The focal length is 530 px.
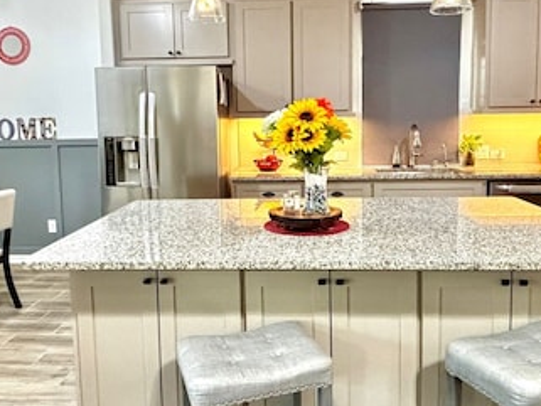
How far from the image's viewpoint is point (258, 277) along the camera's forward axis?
2.09 metres

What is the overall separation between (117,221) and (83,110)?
276 centimetres

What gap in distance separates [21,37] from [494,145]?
14.3 feet

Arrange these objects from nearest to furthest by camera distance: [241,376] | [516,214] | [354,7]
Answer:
[241,376] < [516,214] < [354,7]

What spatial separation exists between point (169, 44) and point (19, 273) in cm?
245

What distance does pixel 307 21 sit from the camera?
419cm

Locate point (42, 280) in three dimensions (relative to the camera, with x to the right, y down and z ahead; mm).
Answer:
(-1927, 643, 4533)

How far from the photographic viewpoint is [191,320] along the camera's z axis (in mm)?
2121

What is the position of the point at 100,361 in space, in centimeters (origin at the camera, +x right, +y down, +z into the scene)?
(-68, 63, 217)

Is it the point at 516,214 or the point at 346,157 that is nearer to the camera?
the point at 516,214

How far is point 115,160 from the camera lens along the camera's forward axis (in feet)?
13.3

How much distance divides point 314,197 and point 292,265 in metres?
0.52

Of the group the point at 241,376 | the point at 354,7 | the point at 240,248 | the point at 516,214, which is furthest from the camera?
the point at 354,7

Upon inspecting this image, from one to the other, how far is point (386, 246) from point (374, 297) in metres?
0.22

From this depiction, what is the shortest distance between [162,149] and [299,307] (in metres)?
2.23

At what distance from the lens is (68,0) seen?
473cm

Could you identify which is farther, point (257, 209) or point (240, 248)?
point (257, 209)

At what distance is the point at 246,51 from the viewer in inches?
168

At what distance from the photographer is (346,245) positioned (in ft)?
6.58

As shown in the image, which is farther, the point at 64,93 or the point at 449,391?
the point at 64,93

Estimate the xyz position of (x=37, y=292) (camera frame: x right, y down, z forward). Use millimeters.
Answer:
(-1825, 688, 4207)

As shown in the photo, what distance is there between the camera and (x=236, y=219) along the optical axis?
99.1 inches

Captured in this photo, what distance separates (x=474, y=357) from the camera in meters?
1.74
